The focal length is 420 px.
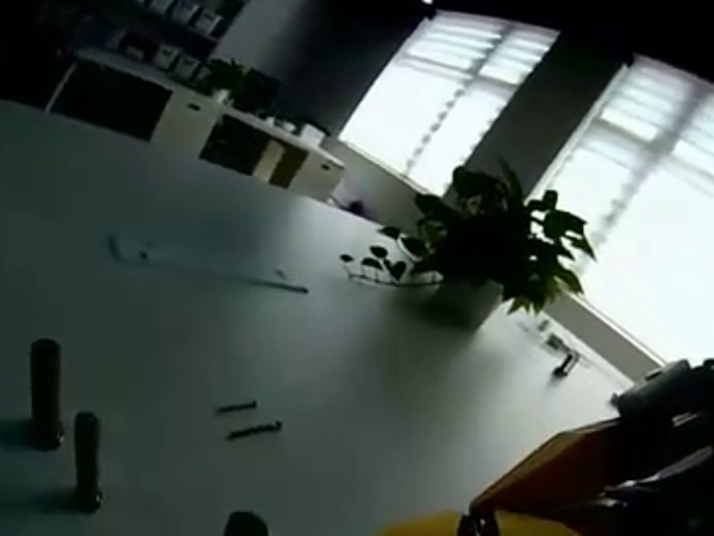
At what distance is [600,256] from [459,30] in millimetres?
2834

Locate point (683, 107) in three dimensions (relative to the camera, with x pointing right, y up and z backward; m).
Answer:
(2.040, 1.196, -2.034)

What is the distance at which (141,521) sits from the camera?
0.186 meters

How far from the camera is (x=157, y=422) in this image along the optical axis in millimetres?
264

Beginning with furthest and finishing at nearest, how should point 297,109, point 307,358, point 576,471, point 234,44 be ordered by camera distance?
point 297,109 → point 234,44 → point 307,358 → point 576,471

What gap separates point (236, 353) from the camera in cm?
39.3

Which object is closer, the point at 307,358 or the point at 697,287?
the point at 307,358

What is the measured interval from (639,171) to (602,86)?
74.5 cm

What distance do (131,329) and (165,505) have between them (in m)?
0.178

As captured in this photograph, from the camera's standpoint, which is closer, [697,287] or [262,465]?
[262,465]

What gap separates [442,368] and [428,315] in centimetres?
22.8

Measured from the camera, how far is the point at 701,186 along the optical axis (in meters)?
1.872

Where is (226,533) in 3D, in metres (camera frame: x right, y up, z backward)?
(-0.067, -0.112, -0.156)

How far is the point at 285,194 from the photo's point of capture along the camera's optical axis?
1.173 meters

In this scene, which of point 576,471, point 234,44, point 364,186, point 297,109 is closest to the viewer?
point 576,471

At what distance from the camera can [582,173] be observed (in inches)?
96.98

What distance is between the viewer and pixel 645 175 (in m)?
2.146

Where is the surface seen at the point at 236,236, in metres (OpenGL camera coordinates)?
(-0.201, 0.056, -0.676)

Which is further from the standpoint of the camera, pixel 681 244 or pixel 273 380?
pixel 681 244

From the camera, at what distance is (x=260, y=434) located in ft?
1.009

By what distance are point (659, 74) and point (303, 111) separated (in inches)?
161.08

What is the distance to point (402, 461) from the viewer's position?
0.359 metres

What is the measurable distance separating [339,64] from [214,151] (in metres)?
2.019
